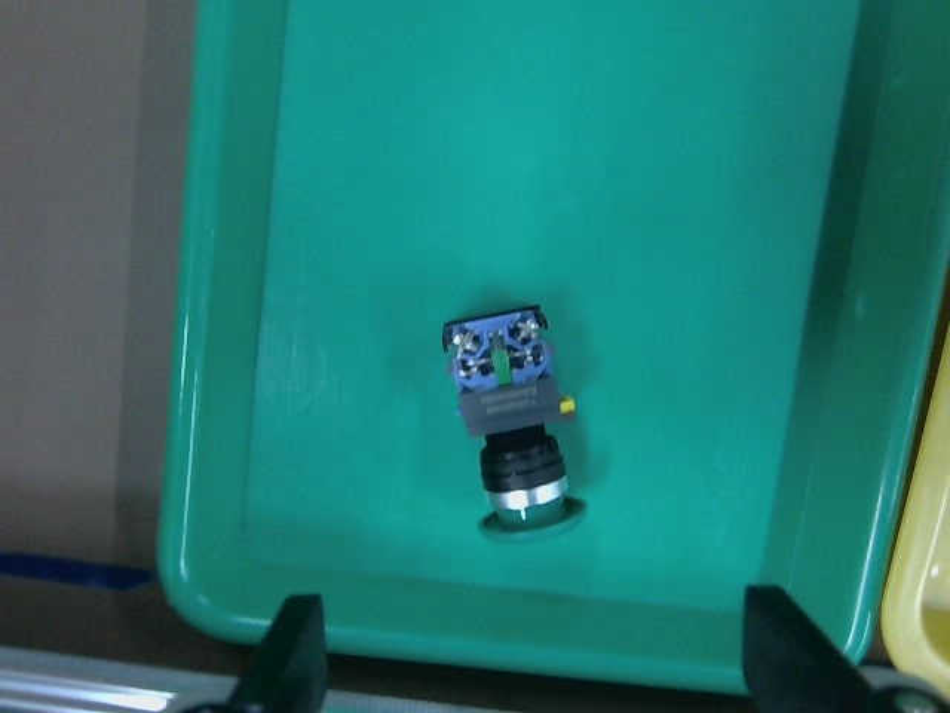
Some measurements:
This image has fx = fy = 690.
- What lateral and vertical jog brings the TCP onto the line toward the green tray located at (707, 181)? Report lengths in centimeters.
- Right by 6.9 centimetres and up by 11.0 centimetres.
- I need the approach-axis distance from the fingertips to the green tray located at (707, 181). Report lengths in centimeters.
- 9.8 centimetres.
